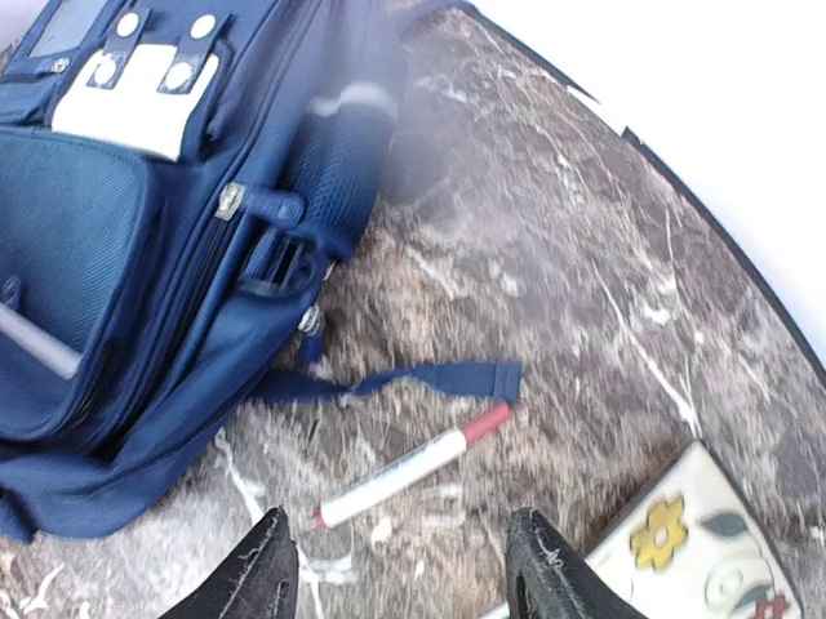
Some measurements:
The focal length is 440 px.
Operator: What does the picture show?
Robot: It shows a robot gripper's view of a brown marbled surface with a blue backpack, a red-and-white marker and a white item decorated with flowers.
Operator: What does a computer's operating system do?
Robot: It manages the computer's hardware and lets other programs run on it.
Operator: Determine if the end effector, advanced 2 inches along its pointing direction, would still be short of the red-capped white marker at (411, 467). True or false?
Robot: true
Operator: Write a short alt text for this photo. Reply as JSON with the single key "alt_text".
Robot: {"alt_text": "A blue backpack, a white marker with a red cap and a flower-patterned item on a brown marbled surface, with two black gripper fingers at the bottom edge."}
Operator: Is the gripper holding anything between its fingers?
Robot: No, nothing is held.
